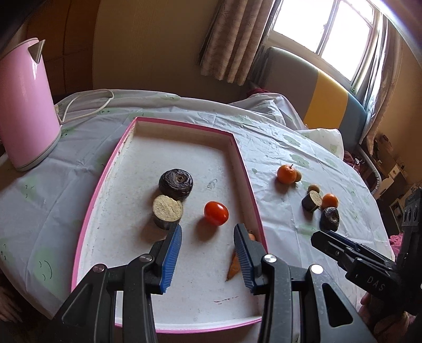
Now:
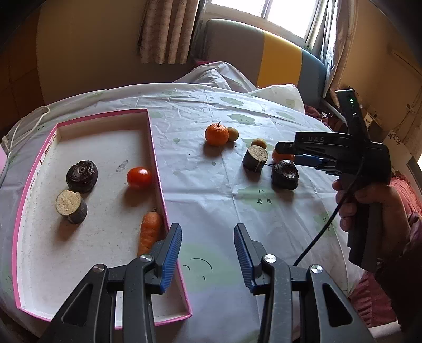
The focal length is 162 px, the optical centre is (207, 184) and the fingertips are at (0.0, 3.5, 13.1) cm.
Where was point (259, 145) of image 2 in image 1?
[316, 190]
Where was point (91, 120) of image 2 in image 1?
[178, 126]
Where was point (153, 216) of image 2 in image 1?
[251, 237]
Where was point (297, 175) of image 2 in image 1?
[338, 221]
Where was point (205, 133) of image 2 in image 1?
[278, 170]
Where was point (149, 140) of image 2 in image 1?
[239, 166]
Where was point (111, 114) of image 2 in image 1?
[200, 127]
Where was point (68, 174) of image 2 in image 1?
[164, 178]
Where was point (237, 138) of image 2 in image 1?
[299, 180]
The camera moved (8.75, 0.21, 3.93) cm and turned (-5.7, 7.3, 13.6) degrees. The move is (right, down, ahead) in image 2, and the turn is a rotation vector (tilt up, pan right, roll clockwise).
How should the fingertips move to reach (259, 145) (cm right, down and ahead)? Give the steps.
In image 1: (316, 190)
Lens distortion: too large to triangulate
Depth ≈ 26.5 cm
Right of the camera ≈ 9.1 cm
Down from the camera ≈ -6.7 cm
From the fingertips = (right, down, depth) - fingertips = (9.1, -6.7, 26.5) - (0.0, 3.5, 13.1) = (9.1, -10.2, 13.4) cm
Between the fingers? no
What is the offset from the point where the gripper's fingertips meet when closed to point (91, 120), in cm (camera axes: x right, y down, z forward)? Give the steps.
In image 1: (178, 126)
Lens distortion: too large to triangulate
Depth ≈ 21.3 cm
Right of the camera ≈ -20.1 cm
Down from the camera ≈ -11.1 cm
From the fingertips = (right, down, depth) - fingertips = (-20.1, -11.1, 21.3) - (0.0, 3.5, 13.1) = (-20.1, -14.6, 8.2) cm
Between the fingers? no
